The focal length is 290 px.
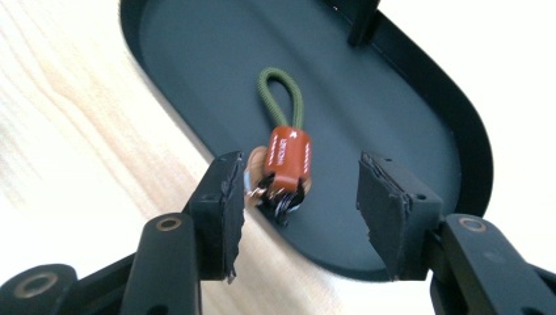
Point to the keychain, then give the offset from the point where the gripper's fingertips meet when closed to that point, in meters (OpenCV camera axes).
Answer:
[286,154], offset (-0.004, -0.008, 0.056)

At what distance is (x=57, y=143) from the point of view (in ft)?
0.689

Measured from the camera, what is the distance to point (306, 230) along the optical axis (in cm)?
19.4

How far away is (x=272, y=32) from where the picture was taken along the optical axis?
230mm

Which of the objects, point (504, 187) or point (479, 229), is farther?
point (504, 187)

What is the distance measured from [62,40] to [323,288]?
27.6 centimetres

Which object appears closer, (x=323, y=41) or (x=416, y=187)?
(x=416, y=187)

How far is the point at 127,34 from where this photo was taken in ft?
0.712

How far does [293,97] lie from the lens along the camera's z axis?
0.703 feet

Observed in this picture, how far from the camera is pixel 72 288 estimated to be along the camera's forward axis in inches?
2.10

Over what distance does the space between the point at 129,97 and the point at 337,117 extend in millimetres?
160

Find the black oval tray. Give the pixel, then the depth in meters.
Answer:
[420, 99], 0.215 meters

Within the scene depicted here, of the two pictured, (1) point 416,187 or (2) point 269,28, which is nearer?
(1) point 416,187

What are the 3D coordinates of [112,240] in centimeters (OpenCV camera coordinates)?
(-11.4, 5.8, 19.5)

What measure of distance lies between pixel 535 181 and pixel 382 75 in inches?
5.26

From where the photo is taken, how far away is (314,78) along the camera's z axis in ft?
0.723

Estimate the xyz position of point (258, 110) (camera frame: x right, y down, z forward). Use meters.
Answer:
(-0.014, -0.035, 0.215)

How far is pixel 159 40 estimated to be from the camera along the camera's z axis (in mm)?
229

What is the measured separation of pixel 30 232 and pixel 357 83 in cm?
25.8
